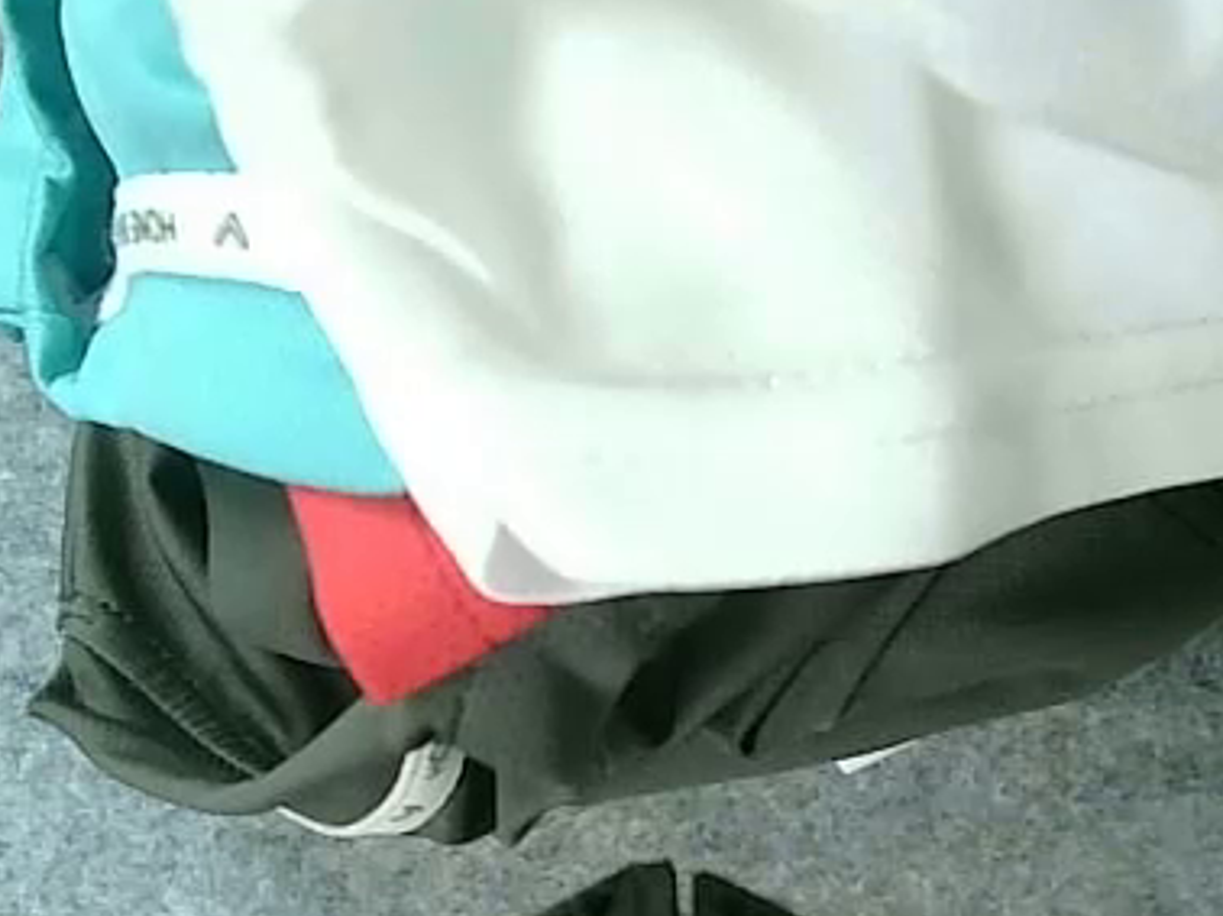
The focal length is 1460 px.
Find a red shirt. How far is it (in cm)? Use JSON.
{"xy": [396, 590], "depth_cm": 12.7}
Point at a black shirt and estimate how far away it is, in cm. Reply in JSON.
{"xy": [800, 671], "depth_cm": 20.6}
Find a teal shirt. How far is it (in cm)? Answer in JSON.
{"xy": [156, 335], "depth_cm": 16.0}
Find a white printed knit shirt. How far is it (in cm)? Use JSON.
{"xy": [800, 173], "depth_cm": 11.6}
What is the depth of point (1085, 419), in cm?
13.8
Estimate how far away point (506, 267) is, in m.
0.113
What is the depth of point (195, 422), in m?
0.149
